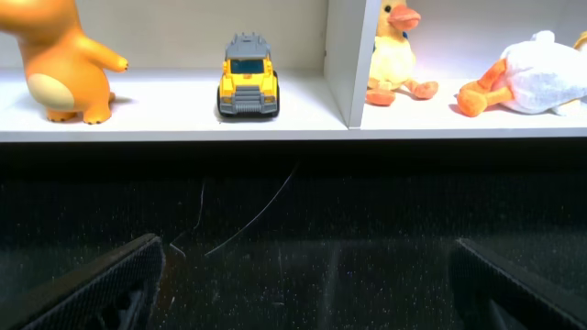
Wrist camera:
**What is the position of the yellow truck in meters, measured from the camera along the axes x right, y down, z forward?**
-0.037, -0.065, 0.282

